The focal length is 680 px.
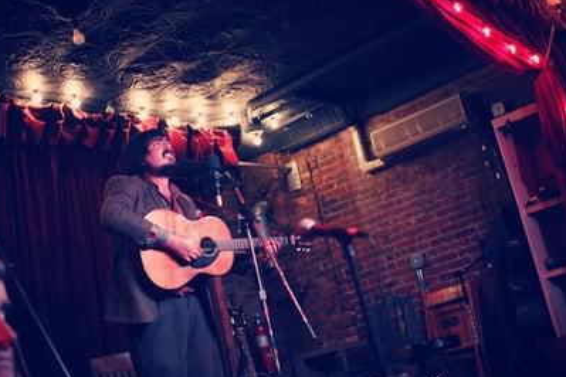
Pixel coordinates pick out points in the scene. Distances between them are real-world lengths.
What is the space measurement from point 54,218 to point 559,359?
449 centimetres

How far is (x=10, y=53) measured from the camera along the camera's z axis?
5370 mm

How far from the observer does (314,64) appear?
7.08 metres

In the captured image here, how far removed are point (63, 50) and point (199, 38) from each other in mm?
1174

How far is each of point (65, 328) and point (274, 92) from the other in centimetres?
328

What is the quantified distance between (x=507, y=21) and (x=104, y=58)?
3449mm

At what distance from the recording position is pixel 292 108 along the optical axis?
7831 mm

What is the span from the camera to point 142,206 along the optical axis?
407 cm

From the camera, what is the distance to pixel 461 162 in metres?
7.11

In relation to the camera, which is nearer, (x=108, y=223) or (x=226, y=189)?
(x=108, y=223)

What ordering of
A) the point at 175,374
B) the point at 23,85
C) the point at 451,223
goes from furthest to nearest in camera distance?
the point at 451,223, the point at 23,85, the point at 175,374

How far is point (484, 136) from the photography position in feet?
22.6

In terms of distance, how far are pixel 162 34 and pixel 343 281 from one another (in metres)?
3.64

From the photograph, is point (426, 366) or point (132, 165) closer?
point (132, 165)

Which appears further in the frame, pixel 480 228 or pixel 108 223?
pixel 480 228

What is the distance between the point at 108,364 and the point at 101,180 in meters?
2.26

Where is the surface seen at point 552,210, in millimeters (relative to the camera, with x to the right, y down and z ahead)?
(2539, 203, 6553)

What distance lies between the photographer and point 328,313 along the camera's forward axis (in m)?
7.91

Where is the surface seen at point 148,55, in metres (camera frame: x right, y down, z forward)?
(-1.22, -1.20, 6.04)

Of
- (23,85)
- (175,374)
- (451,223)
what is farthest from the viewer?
(451,223)

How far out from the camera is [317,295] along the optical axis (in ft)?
26.3

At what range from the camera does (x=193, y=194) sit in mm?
7791

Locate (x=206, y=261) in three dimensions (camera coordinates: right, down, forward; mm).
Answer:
(-477, 453, 4219)
